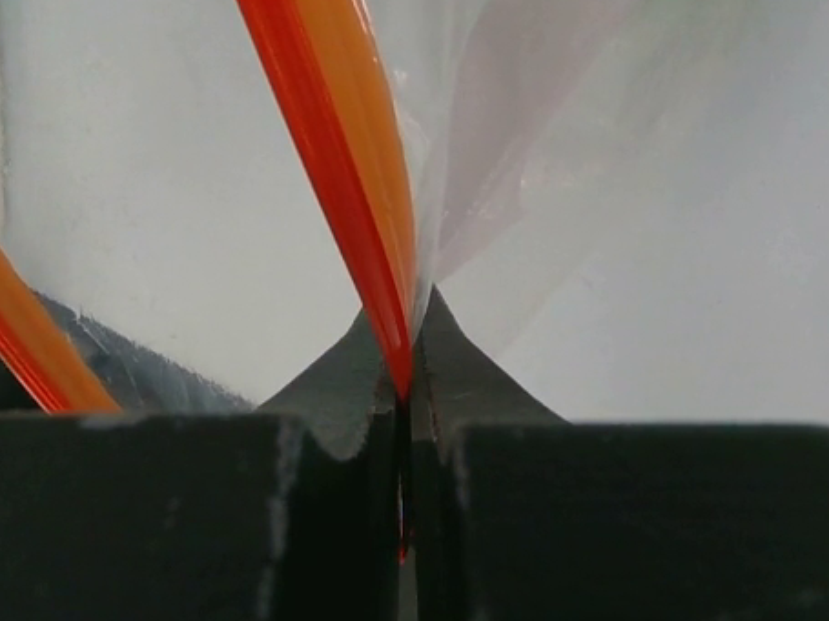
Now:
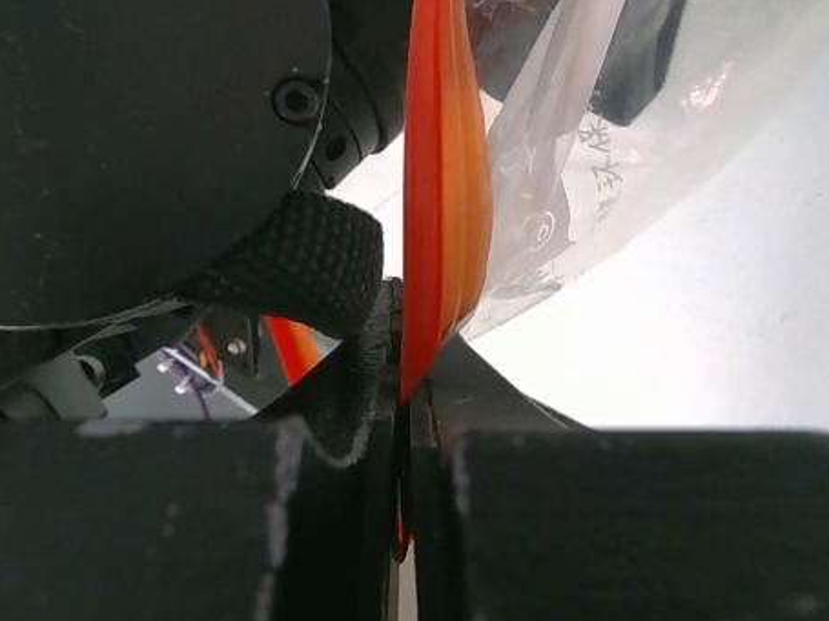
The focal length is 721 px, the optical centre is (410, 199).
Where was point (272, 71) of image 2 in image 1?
moved
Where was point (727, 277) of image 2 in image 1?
[640, 378]
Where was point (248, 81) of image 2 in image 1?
moved
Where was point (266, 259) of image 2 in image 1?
moved
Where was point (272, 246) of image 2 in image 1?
moved
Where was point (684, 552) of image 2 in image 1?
on the gripper
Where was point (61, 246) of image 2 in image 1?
moved
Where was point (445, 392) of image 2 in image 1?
on the gripper
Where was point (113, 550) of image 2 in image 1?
on the gripper
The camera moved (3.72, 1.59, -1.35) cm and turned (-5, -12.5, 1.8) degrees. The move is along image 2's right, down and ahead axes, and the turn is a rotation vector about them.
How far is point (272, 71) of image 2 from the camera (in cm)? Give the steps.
In image 1: it moved, so can't triangulate
Estimated depth ≈ 11.2 cm
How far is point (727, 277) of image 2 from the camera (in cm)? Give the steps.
In image 1: (640, 378)
Lens distortion: small
Without the rotation = (640, 378) rotated by (5, 12.5, -1.8) degrees = (828, 316)
Parallax in x = 828 − 727 = 101 px
Pixels from centre = 828 − 410 = 418 px
Depth = (focal length × move right − pixels from centre × move ahead) ÷ parallax = (721 × 3.72 − 418 × (-1.35)) ÷ 101 = (2682.12 − (-564.3)) ÷ 101 = 3246.42 ÷ 101 = 32.1 cm
